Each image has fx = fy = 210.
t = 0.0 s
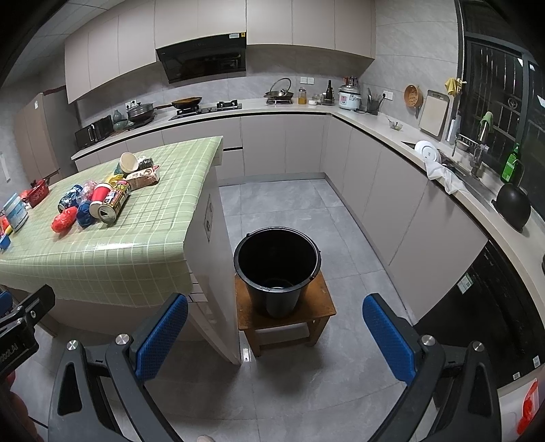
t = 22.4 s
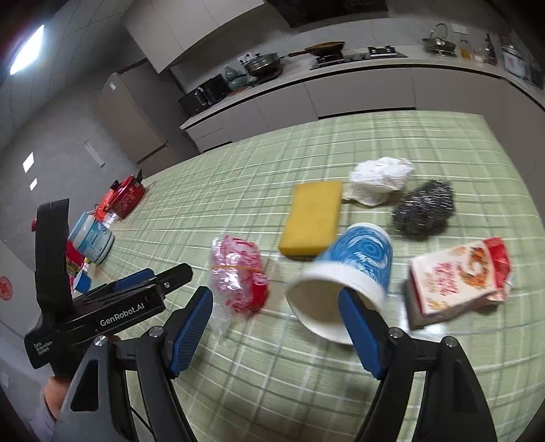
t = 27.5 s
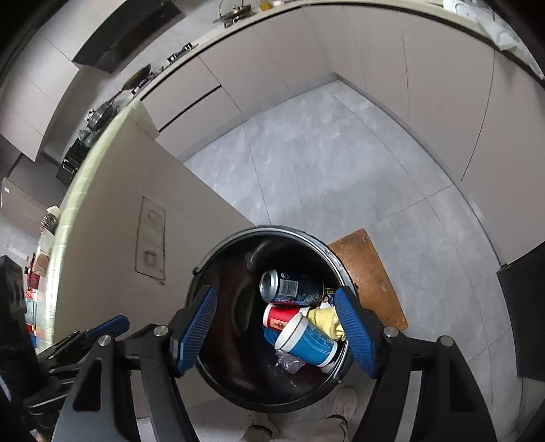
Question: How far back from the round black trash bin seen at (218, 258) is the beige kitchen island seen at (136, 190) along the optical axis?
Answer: 8.9 centimeters, approximately.

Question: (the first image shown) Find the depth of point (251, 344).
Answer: Somewhere near 81.8 centimeters.

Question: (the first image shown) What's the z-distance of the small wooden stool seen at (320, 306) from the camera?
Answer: 71.5 centimeters, roughly.

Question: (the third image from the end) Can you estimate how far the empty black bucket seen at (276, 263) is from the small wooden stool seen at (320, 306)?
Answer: 22.4 centimeters or so.

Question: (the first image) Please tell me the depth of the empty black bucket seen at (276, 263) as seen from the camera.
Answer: I'd say 73.4 centimeters.

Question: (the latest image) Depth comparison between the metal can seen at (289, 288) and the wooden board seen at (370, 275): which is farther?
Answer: Farther: the wooden board

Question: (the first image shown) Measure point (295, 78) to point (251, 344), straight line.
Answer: Just about 252.2 centimeters.

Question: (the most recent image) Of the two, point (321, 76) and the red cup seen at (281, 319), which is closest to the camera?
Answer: That would be the red cup seen at (281, 319).

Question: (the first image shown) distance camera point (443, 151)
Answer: It's about 101.8 centimeters away.

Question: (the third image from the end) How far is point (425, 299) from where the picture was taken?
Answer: 88.9 centimeters from the camera.

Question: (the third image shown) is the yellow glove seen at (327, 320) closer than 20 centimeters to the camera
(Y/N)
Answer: N

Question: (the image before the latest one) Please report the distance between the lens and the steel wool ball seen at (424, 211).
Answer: It's 15.7 centimeters away.

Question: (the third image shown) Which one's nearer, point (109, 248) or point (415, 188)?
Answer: Point (109, 248).

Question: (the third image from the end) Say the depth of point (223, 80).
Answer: Around 179.9 centimeters.

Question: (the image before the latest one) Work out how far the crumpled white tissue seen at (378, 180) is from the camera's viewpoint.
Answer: The camera is 20.6 centimeters from the crumpled white tissue seen at (378, 180).

